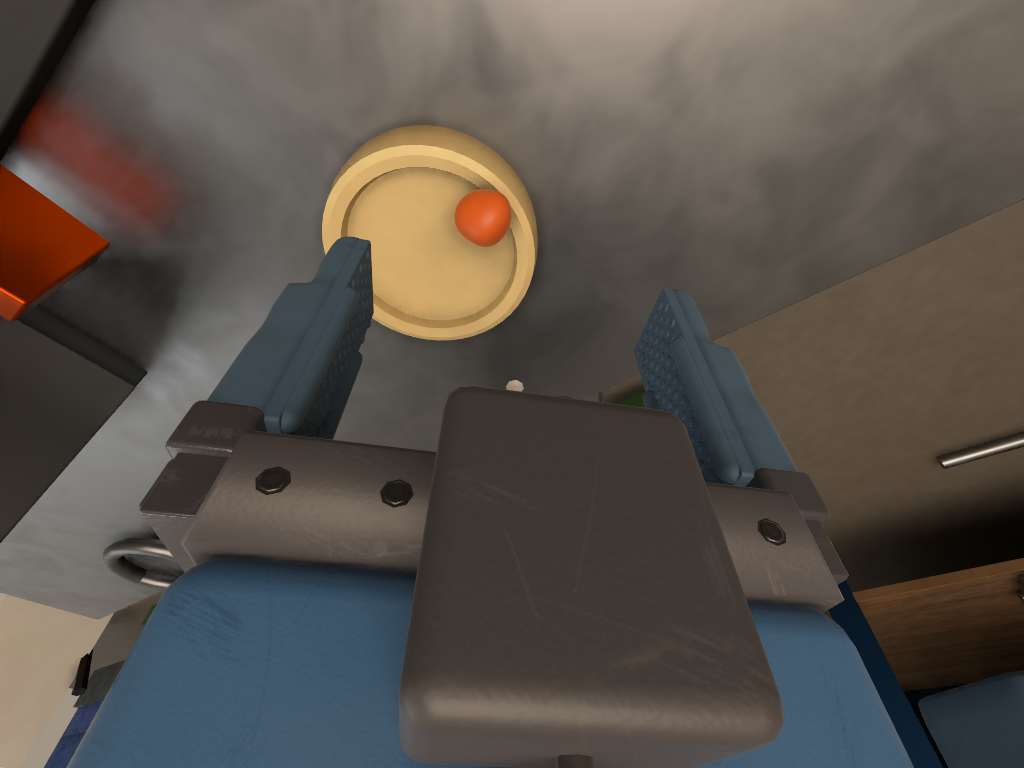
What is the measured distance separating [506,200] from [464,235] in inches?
1.05

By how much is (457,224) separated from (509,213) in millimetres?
26

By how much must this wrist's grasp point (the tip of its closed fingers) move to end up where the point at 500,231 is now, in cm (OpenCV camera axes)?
(-0.6, -4.6, 6.8)

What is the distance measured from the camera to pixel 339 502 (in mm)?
66

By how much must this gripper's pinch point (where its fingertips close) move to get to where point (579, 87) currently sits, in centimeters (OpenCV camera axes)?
(3.3, -11.8, 7.0)

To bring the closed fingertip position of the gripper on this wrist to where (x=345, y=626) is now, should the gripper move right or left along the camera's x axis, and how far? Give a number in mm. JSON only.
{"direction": "left", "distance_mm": 20}

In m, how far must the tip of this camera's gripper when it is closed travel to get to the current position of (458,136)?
0.128

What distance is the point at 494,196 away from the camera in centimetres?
21.9

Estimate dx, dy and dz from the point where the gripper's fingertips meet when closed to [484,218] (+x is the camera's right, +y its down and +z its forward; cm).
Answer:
(-1.4, -5.0, 6.1)

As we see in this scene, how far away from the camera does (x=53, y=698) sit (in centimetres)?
227.9

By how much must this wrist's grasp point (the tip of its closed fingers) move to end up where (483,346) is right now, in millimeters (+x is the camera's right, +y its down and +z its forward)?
(-22, 1, 184)

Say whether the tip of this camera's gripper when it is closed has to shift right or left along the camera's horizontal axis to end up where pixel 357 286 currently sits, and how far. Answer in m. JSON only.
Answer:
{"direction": "left", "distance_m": 0.045}

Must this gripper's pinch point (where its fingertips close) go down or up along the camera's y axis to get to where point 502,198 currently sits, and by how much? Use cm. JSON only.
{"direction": "up", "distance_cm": 6.1}

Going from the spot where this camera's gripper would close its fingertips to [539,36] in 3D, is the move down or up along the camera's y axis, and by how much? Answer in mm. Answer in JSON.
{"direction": "up", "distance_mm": 133}

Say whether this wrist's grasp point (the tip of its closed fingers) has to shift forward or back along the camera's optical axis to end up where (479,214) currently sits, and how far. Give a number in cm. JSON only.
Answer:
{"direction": "forward", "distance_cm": 6.2}

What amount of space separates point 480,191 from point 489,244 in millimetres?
25

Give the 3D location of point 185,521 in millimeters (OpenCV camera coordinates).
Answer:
(-51, 22, 72)

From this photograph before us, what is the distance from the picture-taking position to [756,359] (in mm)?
1366

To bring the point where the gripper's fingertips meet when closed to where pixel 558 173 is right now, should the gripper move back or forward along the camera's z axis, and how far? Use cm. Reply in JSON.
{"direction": "forward", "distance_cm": 9.8}

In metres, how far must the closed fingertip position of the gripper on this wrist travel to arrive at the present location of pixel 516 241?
0.110
